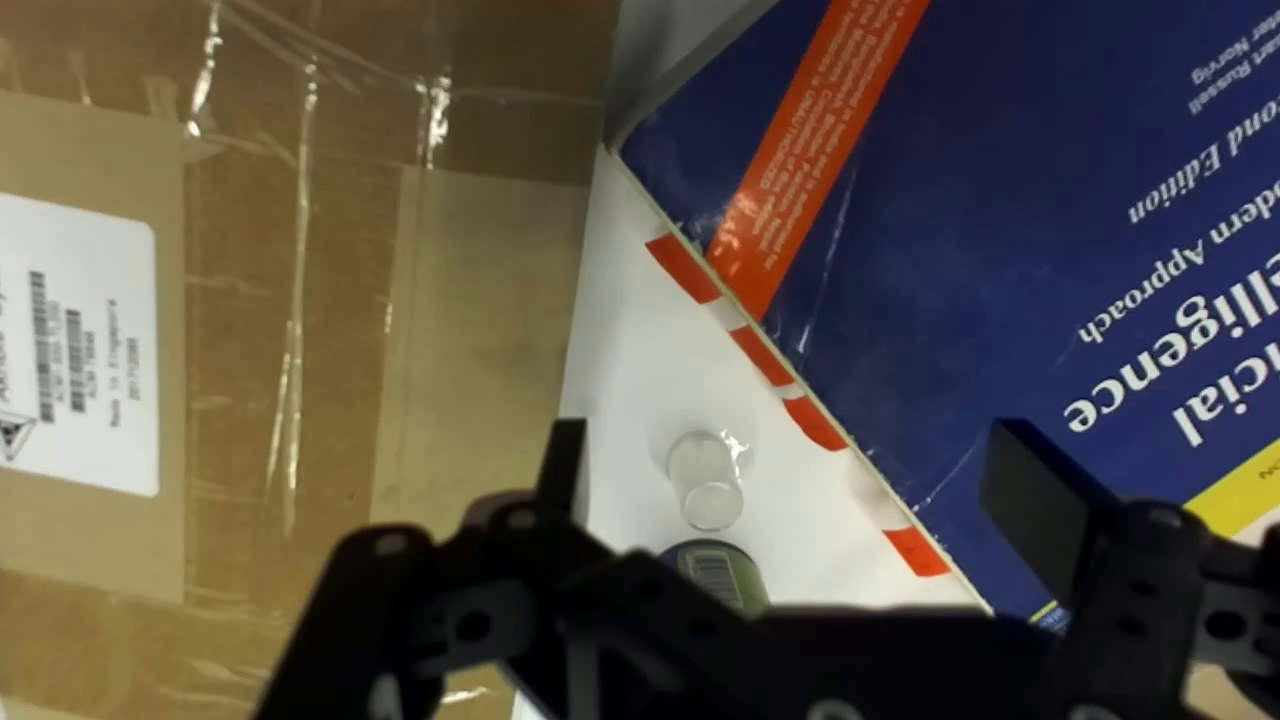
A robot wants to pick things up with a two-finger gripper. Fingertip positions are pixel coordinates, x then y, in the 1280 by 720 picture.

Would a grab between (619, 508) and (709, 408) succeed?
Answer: No

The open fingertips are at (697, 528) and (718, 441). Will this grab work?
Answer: Yes

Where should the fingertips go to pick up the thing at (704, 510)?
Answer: [[700, 546], [713, 422]]

